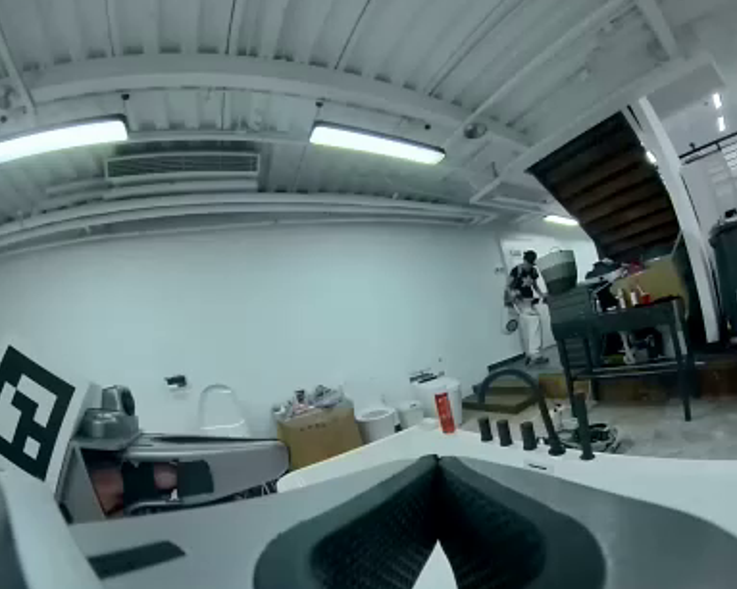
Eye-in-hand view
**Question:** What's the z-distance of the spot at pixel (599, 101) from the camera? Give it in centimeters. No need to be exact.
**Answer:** 254 cm

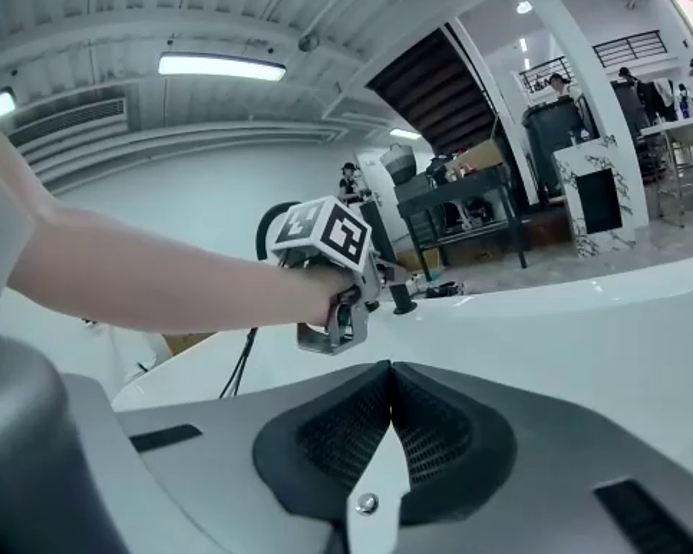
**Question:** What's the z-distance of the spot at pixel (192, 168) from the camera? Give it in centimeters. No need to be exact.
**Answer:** 324 cm

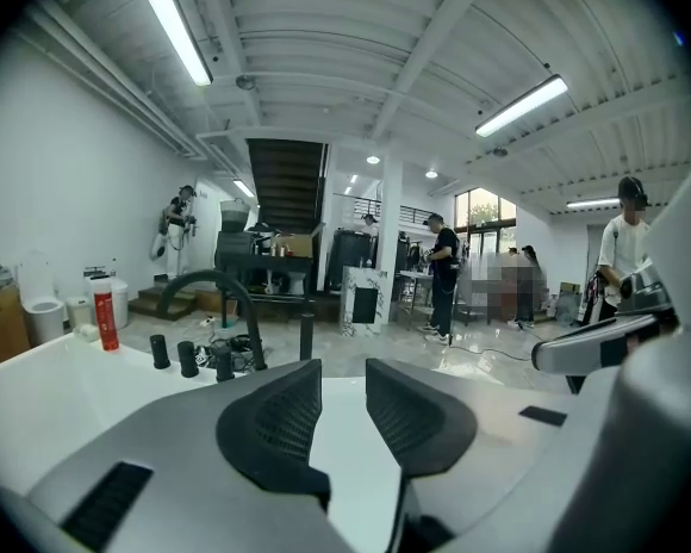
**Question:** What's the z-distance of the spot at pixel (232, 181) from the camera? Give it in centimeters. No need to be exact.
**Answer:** 462 cm

